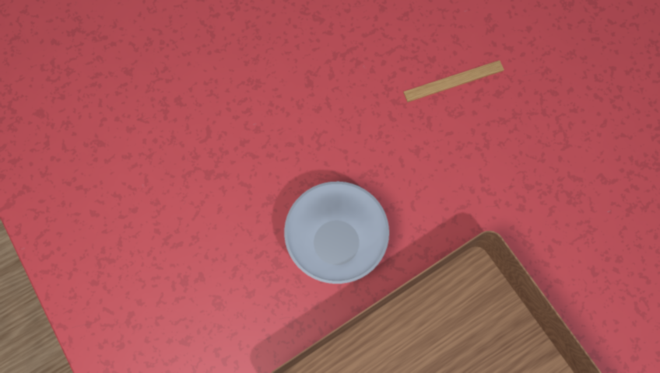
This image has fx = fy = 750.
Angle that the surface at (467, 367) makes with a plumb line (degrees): 90 deg
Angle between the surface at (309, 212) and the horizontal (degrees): 61 deg
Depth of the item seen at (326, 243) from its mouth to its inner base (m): 0.062 meters
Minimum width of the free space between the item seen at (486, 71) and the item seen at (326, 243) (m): 0.166 meters
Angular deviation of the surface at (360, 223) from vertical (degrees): 34 deg
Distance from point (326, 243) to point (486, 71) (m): 0.324 meters
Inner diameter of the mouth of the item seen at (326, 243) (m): 0.119 meters
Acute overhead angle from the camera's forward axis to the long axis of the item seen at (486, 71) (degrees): 71 deg
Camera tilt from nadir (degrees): 16 deg
